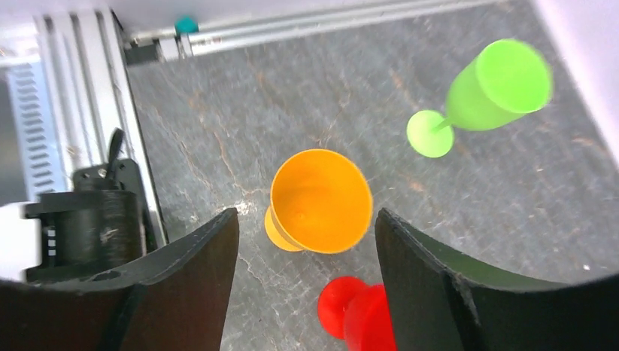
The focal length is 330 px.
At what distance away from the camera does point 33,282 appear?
8.34 inches

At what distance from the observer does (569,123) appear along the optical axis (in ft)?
1.785

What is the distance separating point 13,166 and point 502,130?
66.5 centimetres

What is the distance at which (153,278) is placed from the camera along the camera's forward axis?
0.072m

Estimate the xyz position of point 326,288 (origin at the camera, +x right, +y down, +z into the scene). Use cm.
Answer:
(2.1, 14.0, 40.2)

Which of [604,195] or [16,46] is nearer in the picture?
[16,46]

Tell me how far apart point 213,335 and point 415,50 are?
524 millimetres

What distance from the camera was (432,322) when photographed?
0.081 metres

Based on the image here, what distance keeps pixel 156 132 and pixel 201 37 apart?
0.163m

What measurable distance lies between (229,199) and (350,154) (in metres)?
0.175

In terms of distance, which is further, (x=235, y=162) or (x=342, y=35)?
(x=342, y=35)

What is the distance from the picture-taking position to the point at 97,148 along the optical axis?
391 millimetres

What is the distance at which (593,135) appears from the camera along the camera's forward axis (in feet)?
1.795

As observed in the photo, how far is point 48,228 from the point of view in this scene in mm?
237

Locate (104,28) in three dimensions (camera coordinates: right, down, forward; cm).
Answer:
(-27.6, -19.7, 43.5)

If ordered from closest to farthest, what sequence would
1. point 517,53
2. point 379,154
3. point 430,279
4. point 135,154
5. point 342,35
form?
point 430,279 < point 517,53 < point 135,154 < point 379,154 < point 342,35

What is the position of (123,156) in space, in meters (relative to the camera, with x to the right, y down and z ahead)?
(-0.228, -0.023, 0.397)

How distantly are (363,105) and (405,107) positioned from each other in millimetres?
67

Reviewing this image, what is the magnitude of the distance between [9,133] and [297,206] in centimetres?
35.3

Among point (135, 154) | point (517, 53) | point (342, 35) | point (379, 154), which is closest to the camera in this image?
point (517, 53)

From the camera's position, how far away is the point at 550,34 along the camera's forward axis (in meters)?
0.588

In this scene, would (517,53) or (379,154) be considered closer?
(517,53)

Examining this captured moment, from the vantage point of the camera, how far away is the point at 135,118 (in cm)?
41.4
